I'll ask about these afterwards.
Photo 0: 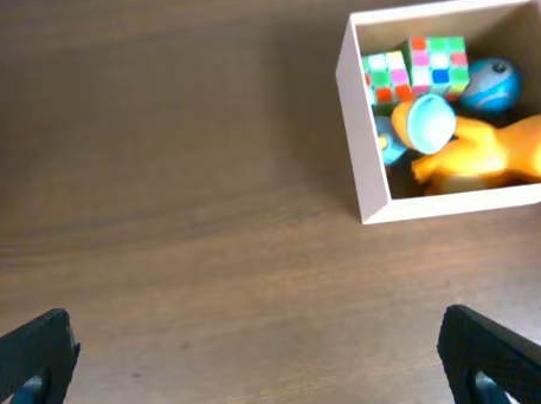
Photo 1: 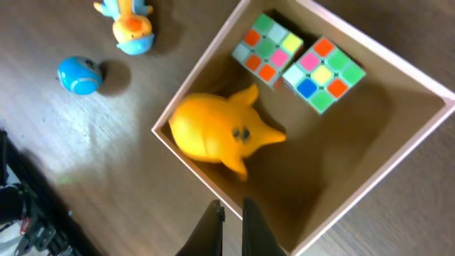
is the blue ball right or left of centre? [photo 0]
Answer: Right
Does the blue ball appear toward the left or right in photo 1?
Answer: Left
